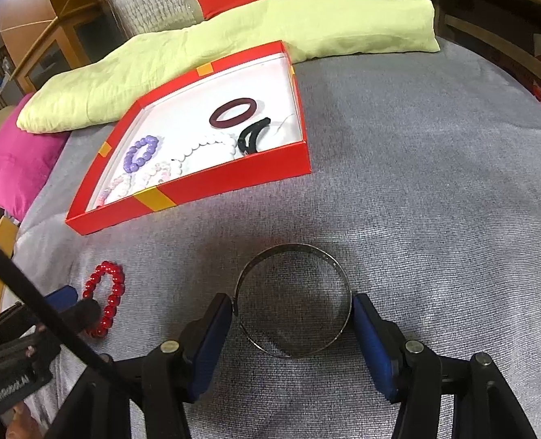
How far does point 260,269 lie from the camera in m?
0.14

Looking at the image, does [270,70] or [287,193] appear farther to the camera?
[270,70]

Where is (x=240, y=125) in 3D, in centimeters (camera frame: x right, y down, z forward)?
(-3.1, -9.2, 23.1)

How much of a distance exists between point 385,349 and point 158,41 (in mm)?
620

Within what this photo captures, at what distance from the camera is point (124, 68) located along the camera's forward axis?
35.1 cm

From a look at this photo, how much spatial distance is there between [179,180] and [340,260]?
0.403ft

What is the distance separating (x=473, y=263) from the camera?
10.7 centimetres

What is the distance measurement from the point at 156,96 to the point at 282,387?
0.44 meters

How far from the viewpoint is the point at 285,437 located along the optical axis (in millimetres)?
88

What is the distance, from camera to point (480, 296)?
0.10 metres

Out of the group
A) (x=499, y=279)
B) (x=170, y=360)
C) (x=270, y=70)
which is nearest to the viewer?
(x=170, y=360)

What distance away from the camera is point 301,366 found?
0.11 m

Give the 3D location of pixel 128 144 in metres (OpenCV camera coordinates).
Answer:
(-0.205, -0.109, 0.307)

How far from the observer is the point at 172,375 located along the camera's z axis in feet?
0.20

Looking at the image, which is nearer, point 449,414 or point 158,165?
point 449,414

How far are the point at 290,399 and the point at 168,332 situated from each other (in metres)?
0.08

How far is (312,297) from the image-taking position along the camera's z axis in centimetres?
12.6
